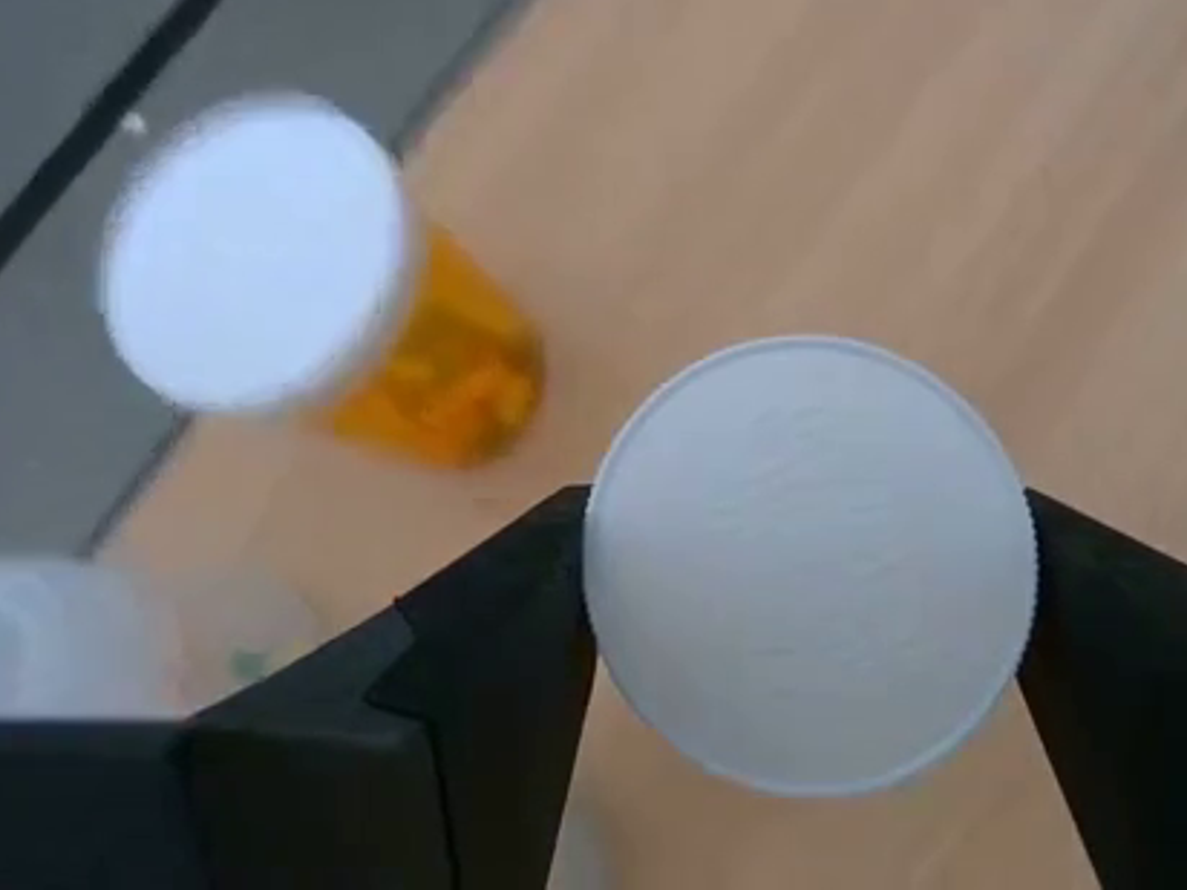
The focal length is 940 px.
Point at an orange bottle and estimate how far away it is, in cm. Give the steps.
Position in the image: (427, 375)
Edges: (154, 154), (465, 465)
Apparent size = √((465 − 154)² + (465 − 154)²) = 440 px
Real size ≈ 7.2 cm
Distance from the camera = focal length × real size ÷ apparent size = 940 × 7.2 ÷ 440 = 15.4 cm
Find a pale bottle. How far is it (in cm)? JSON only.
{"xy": [7, 646], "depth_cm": 12.0}
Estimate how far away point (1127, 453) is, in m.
0.160
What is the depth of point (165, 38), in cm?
138.0
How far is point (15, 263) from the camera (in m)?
1.320
